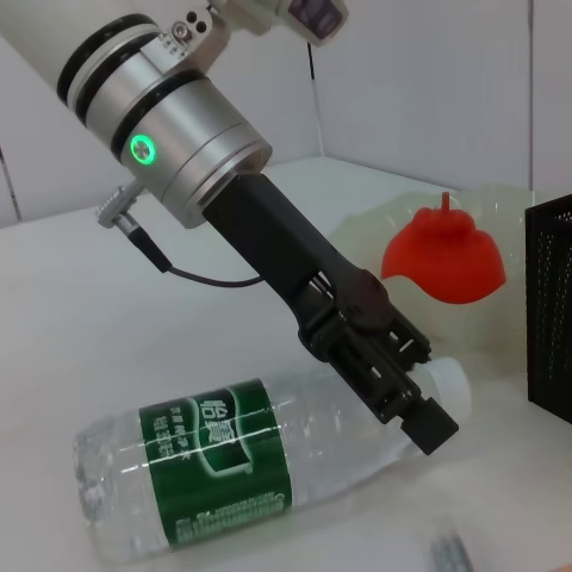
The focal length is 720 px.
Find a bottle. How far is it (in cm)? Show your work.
Position in the image: (173, 473)
Edges: (222, 388), (262, 517)
Size in pixels = sqrt((262 - 222)^2 + (517 - 388)^2) = 135 px
True size: about 5.7 cm
Depth = focal length * true size / size in pixels = 720 * 5.7 / 135 = 30.4 cm
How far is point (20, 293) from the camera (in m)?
0.62
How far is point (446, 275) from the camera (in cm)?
46.8
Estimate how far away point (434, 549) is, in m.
0.30
